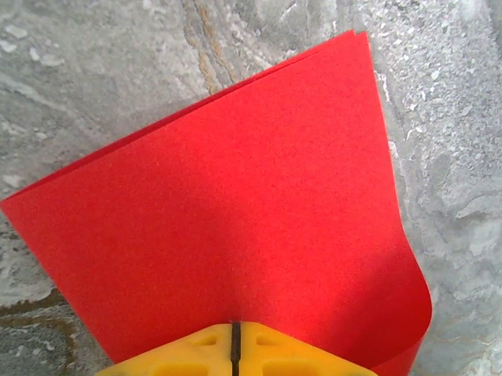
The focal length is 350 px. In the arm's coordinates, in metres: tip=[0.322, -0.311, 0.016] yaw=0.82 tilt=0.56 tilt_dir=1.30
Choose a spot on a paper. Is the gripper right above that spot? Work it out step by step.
Paper: pixel (226, 203)
Where the gripper would land: (232, 340)
Offset right in the picture ≈ -0.005 m
Offset up in the picture ≈ 0.039 m
Picture right, in the arm's axes = (cos(yaw), sin(yaw)) = (cos(0.82), sin(0.82)) = (0.682, 0.731)
Picture up, in the arm's axes = (-sin(yaw), cos(yaw)) = (-0.731, 0.682)
Move = offset right × picture right + offset up × picture up = -0.005 × (0.682, 0.731) + 0.039 × (-0.731, 0.682) = (-0.032, 0.023) m
Goal = tip + move = (0.322, -0.311) + (-0.032, 0.023) = (0.290, -0.288) m
Length of the move = √((-0.032)² + 0.023²) = 0.039 m
Lined up (within 0.02 m)? 0.039 ≥ 0.02, so no
